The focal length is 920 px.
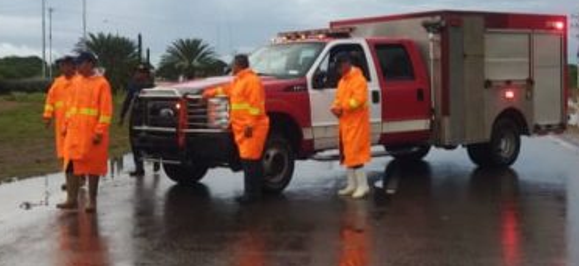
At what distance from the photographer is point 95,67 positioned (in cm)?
1014

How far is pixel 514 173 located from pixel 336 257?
7179 mm

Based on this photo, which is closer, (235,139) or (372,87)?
(235,139)

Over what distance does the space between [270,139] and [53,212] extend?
278cm

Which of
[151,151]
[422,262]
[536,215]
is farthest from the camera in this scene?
[151,151]

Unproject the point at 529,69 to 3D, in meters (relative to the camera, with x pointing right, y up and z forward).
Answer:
(3.97, 1.05, 15.13)

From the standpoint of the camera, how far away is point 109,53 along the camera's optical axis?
5123 cm

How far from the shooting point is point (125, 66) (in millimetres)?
47064

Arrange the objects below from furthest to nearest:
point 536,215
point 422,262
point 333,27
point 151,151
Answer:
1. point 333,27
2. point 151,151
3. point 536,215
4. point 422,262

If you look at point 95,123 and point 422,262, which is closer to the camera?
point 422,262

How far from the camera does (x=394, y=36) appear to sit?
14132 mm

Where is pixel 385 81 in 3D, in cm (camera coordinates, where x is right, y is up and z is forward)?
(135, 72, 1296)

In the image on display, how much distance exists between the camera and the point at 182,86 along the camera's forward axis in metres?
11.8

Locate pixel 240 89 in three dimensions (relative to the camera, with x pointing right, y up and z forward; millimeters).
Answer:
(-554, 494, 10469)

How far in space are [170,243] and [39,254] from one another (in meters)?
1.16

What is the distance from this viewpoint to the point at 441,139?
1372cm

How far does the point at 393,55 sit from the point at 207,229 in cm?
517

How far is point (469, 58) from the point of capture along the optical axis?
13.8 m

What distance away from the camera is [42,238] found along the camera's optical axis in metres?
8.61

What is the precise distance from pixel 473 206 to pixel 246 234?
3.15 meters

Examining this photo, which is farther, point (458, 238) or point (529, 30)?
point (529, 30)

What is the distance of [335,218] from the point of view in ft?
32.1

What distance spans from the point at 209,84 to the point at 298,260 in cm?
440
